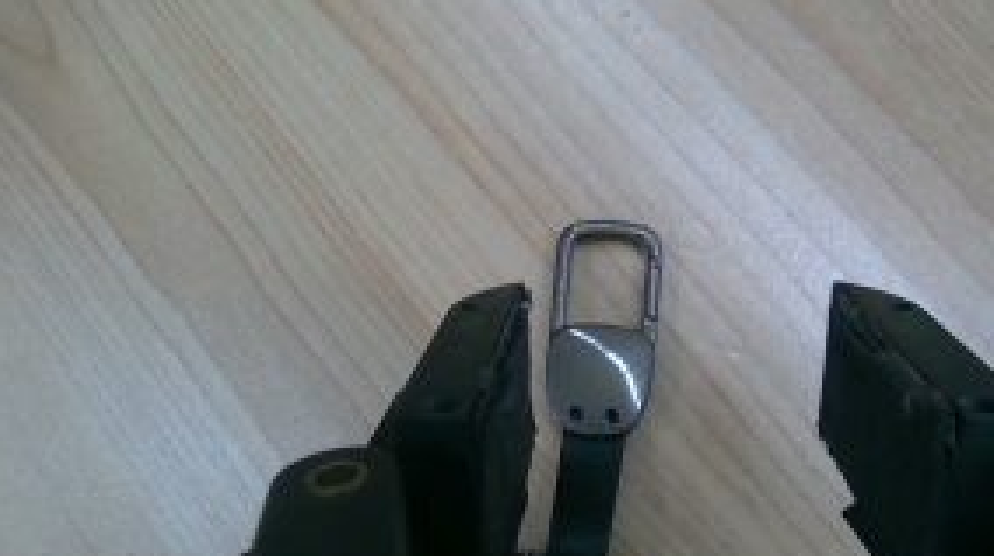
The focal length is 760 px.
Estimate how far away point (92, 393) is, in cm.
15.9
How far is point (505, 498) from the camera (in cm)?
8.4
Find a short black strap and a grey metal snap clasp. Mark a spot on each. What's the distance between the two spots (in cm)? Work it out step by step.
Short black strap: at (586, 484), depth ≈ 13.9 cm
Grey metal snap clasp: at (603, 354), depth ≈ 14.5 cm
Gap in the image plane ≈ 2.3 cm
Depth gap = 14.5 - 13.9 = 0.6 cm
Straight-line distance = √(gap in the image plane² + depth gap²) = √(2.3² + 0.6²) = 2.4 cm
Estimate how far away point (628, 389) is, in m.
0.144
